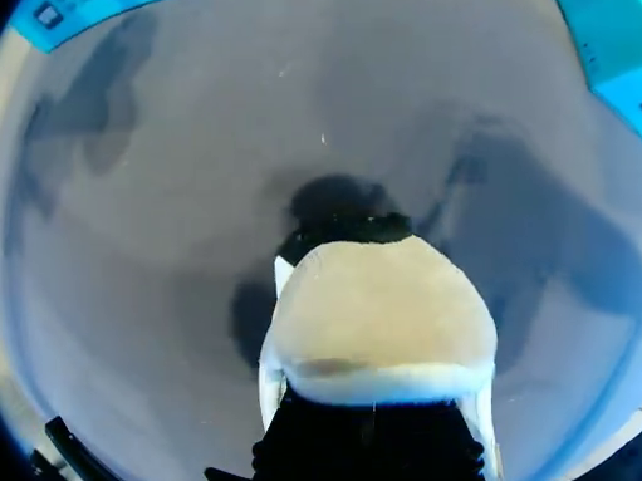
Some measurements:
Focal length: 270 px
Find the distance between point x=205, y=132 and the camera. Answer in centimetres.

I'd say 14.9 centimetres.

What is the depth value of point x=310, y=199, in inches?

6.0 inches, roughly.

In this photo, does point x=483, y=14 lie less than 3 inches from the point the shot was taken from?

No

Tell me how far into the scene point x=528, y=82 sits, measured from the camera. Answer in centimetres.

Depth: 14.5 centimetres.

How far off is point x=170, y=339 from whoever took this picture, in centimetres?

About 15.7 centimetres.

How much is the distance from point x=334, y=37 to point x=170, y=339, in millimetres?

~240 millimetres

